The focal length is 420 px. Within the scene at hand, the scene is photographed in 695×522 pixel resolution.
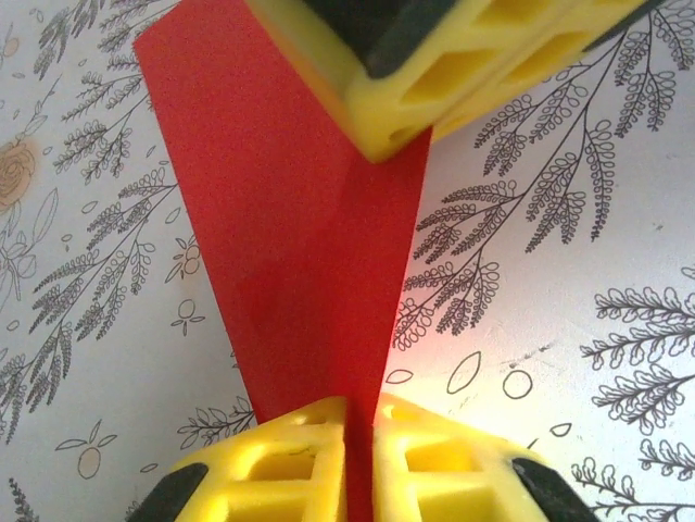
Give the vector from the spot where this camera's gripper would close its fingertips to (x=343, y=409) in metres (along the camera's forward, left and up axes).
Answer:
(-0.011, 0.003, 0.006)

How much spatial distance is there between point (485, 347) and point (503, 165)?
0.145 ft

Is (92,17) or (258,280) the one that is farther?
(92,17)

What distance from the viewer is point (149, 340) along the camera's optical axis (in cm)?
12.4

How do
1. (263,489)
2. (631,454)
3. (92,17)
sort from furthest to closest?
(92,17) > (631,454) > (263,489)

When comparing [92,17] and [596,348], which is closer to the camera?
[596,348]

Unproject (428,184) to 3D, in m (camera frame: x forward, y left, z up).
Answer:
(0.108, -0.020, 0.020)

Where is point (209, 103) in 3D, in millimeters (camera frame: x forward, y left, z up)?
(135, 46, 50)

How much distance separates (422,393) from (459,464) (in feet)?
0.094

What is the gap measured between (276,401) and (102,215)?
91 mm

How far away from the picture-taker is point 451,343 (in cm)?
9.8

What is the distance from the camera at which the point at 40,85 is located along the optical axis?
0.170 meters

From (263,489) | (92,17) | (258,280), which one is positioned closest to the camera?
(263,489)

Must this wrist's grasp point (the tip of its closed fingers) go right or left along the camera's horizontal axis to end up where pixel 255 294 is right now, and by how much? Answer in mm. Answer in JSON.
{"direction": "left", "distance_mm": 27}

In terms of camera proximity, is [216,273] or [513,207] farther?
[216,273]

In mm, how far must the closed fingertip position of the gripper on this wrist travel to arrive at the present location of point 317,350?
18

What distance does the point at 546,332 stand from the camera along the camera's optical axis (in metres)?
0.092

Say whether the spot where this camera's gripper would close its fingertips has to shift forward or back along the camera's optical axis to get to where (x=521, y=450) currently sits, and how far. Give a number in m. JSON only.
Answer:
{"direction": "back", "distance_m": 0.027}

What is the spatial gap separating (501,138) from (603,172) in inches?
0.96

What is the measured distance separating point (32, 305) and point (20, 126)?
0.253ft

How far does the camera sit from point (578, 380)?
88 millimetres

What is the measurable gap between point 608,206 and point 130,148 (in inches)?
5.74

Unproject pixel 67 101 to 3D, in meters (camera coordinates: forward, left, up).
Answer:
(0.162, 0.110, 0.062)

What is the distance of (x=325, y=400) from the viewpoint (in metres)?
0.086

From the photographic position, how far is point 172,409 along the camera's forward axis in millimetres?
116

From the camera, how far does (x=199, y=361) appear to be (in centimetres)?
11.7

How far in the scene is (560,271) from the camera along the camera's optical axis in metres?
0.094
